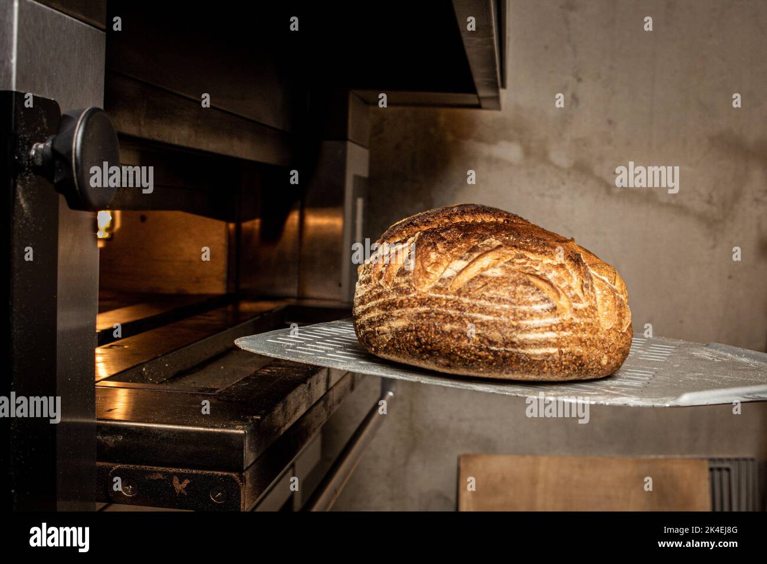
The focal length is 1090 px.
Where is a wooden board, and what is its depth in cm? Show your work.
Position in the image: (582, 484)
Edge pixels: (458, 482), (708, 487)
Apparent size = sqrt((708 - 458)^2 + (487 - 482)^2) = 250 px
Actual size ≈ 48.9 cm
Depth = focal length * actual size / apparent size = 1090 * 48.9 / 250 = 213.2 cm
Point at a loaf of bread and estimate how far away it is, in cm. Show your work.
Position in the image: (491, 298)
Edge pixels: (358, 278), (629, 321)
Apparent size = sqrt((629 - 358)^2 + (321 - 278)^2) = 274 px
Actual size ≈ 24.9 cm
Depth = focal length * actual size / apparent size = 1090 * 24.9 / 274 = 99.1 cm
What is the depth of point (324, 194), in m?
1.694
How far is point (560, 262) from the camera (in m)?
0.993
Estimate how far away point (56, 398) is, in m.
0.729
